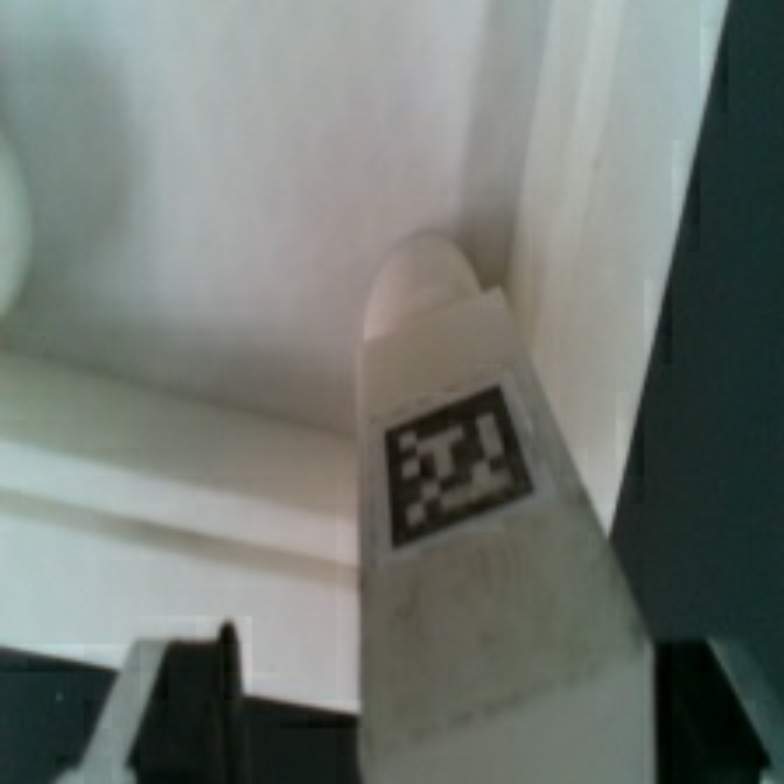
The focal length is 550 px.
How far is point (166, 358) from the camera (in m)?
0.146
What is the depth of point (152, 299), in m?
0.142
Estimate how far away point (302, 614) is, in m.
0.136
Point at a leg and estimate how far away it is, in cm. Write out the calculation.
Location: (456, 491)
Endpoints: (358, 515), (593, 511)
Size in pixels = √((593 − 358)² + (515 − 511)²) = 235 px
Actual size ≈ 3.3 cm
Distance = focal length × actual size ÷ size in pixels = 550 × 3.3 ÷ 235 = 7.7 cm
